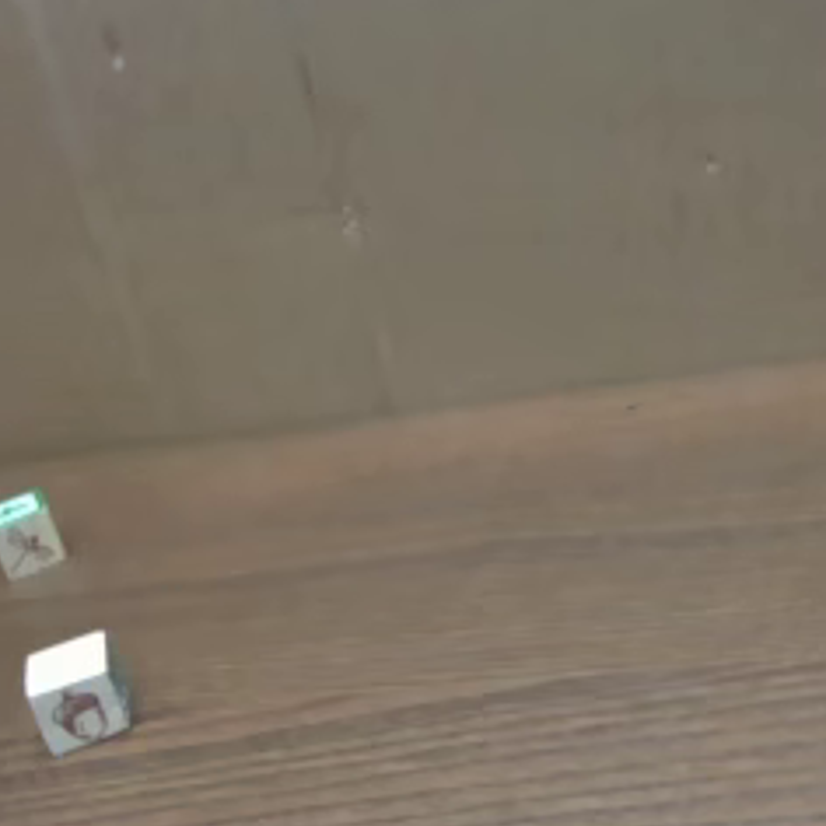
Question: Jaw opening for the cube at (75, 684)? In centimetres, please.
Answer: 3.5 cm.

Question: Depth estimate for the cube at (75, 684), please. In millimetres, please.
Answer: 417 mm.

